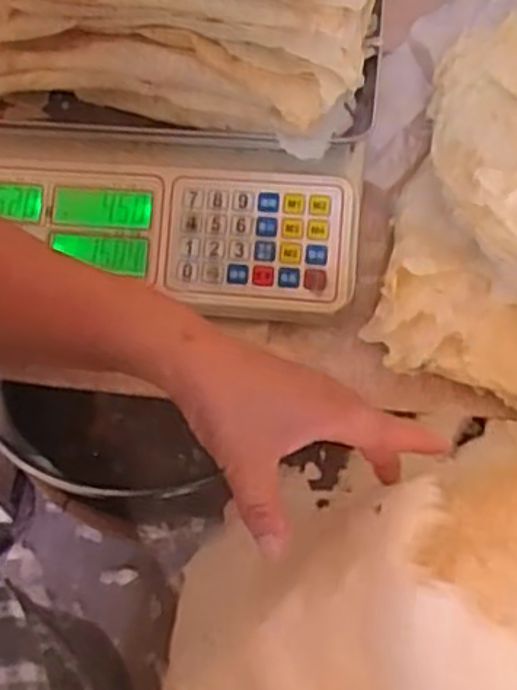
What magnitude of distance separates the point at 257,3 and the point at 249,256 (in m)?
0.17

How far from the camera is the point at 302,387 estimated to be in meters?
0.42

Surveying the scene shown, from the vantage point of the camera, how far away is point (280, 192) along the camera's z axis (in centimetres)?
56.3

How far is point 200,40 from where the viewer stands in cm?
51.2

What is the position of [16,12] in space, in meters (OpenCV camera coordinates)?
(-0.159, -0.219, 0.518)

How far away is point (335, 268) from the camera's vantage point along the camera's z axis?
560 millimetres

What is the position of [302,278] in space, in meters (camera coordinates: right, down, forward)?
(0.030, -0.047, 0.565)

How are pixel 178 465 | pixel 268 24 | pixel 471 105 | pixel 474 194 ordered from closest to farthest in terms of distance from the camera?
1. pixel 268 24
2. pixel 474 194
3. pixel 471 105
4. pixel 178 465

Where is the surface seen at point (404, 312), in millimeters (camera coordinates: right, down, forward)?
(99, -24, 556)

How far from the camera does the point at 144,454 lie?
103.3cm

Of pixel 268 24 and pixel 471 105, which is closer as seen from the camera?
pixel 268 24

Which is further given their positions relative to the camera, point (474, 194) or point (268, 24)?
point (474, 194)

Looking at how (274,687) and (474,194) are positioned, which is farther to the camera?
(474,194)

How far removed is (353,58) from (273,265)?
150mm

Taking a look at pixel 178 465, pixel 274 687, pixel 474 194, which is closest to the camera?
pixel 274 687

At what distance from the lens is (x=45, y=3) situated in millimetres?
510

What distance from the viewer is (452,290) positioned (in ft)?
1.84

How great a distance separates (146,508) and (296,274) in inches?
16.02

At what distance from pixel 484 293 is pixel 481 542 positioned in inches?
8.50

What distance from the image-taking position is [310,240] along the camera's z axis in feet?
1.84

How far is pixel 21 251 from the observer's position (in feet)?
1.32

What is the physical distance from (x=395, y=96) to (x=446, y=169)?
0.451ft

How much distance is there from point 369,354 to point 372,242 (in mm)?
105
